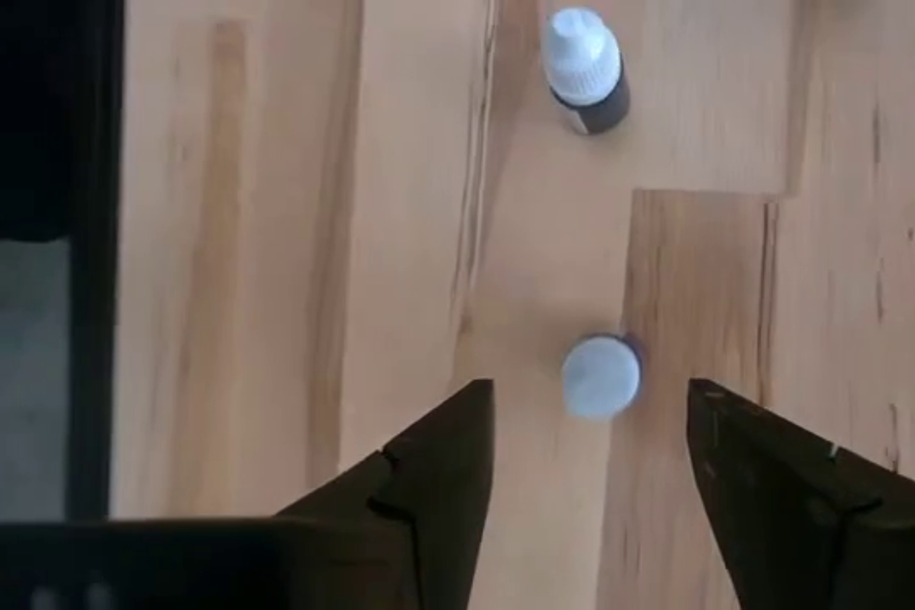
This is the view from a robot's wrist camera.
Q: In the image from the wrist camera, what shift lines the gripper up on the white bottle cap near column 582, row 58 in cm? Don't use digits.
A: zero centimetres to the left, six centimetres up
